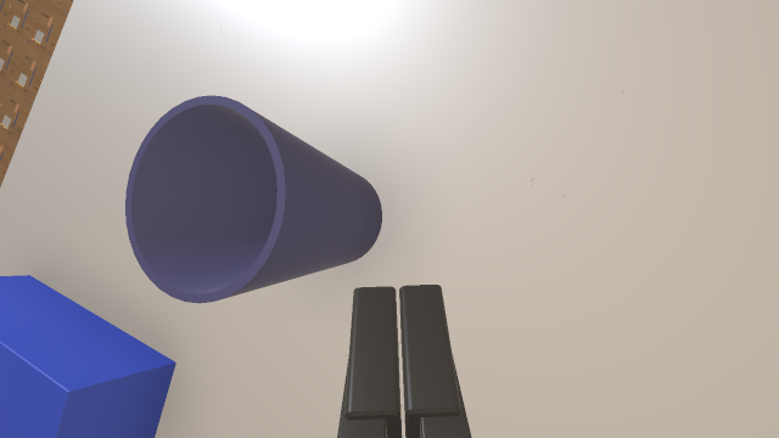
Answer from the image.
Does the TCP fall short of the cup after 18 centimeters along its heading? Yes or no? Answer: no
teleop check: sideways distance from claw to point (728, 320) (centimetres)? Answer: My estimate is 12.5 centimeters to the right.
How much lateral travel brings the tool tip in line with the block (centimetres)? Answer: 16.0 centimeters to the left, roughly.
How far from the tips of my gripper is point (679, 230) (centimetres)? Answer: Distance is 13.7 centimeters.
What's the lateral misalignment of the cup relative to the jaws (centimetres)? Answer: Close to 7.0 centimeters to the left.
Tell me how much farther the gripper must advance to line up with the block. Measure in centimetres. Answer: Around 8.5 centimeters to go.
